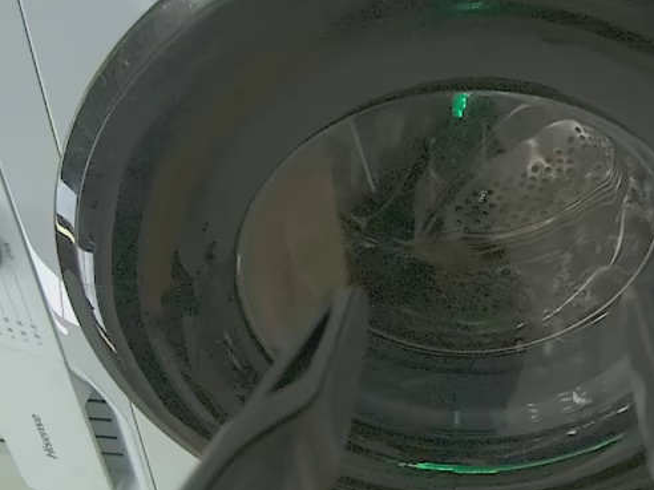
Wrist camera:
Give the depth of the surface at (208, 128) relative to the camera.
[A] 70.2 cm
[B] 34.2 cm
[B] 34.2 cm
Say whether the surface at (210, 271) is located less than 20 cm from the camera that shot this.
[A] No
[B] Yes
[A] No
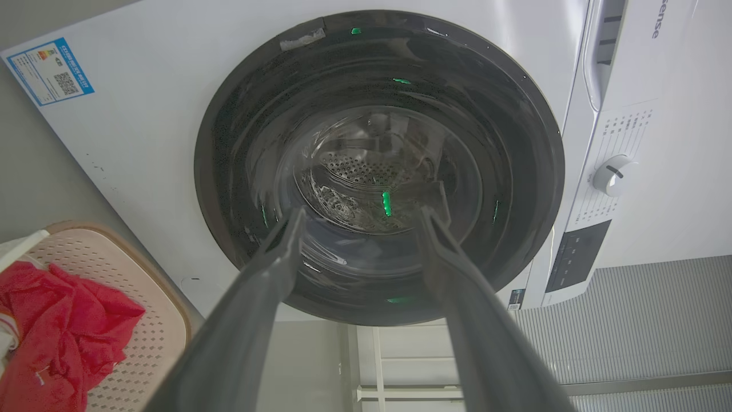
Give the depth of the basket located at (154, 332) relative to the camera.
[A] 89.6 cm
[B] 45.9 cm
[B] 45.9 cm
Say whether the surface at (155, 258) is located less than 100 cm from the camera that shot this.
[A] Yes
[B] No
[A] Yes
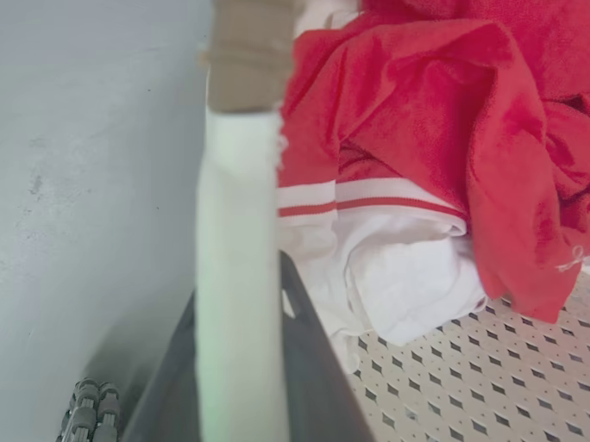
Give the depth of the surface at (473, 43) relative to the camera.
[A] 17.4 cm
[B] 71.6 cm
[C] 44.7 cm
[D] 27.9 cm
[A] 17.4 cm
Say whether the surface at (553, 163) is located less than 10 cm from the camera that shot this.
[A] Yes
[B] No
[B] No
